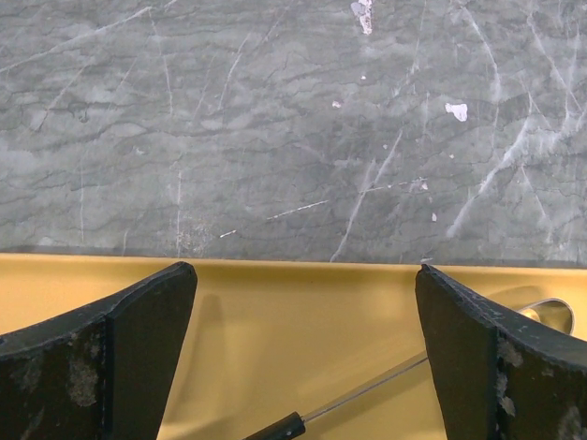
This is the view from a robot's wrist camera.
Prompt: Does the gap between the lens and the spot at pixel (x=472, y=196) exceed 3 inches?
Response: Yes

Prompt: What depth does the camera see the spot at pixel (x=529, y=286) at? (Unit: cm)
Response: 17.0 centimeters

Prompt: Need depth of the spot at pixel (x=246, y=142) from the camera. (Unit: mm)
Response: 197 millimeters

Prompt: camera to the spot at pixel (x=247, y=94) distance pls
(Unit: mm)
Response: 206 millimeters

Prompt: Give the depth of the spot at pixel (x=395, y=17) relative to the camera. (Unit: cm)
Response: 22.4 centimeters

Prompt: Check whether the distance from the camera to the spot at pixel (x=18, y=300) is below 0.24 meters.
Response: Yes

